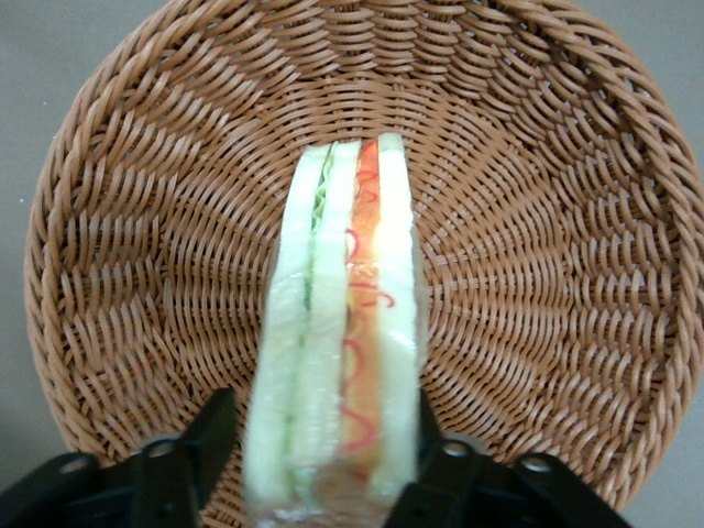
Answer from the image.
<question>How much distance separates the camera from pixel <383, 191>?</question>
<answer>16.5 cm.</answer>
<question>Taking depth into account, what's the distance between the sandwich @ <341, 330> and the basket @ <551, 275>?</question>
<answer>13.7 cm.</answer>
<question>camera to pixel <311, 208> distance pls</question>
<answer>16.3 cm.</answer>
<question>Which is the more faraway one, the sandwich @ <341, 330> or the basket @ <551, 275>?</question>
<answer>The basket.</answer>
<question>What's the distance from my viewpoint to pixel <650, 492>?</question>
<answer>25.3 cm.</answer>
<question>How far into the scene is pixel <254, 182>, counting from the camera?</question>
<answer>21.8 cm.</answer>
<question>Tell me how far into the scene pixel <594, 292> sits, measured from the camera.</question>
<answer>21.4 cm.</answer>
